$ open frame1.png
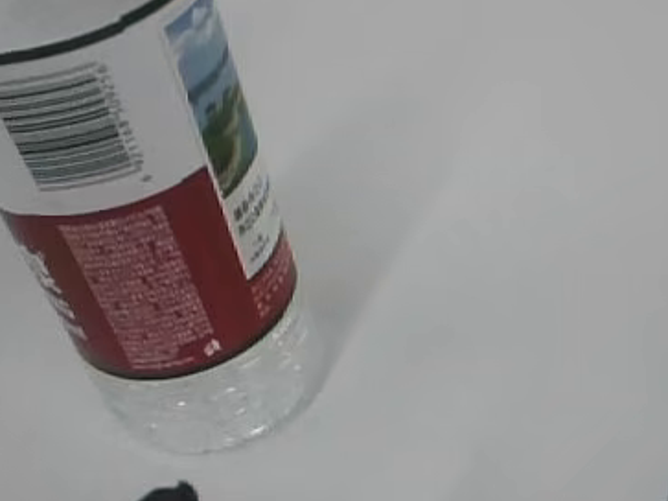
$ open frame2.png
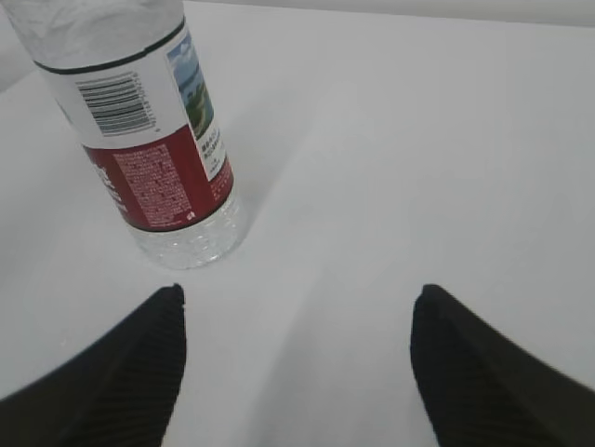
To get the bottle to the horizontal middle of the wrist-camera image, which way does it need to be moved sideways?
Right.

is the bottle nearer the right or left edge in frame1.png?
Left.

